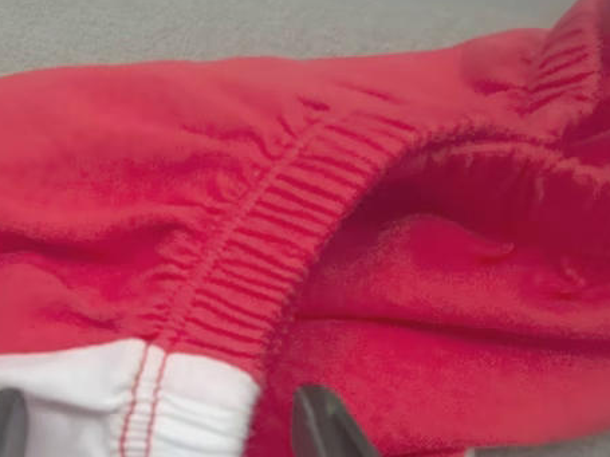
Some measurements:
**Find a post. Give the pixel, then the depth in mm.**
I can't answer that: there isn't a post in the photo.

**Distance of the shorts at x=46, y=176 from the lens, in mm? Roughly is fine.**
123 mm

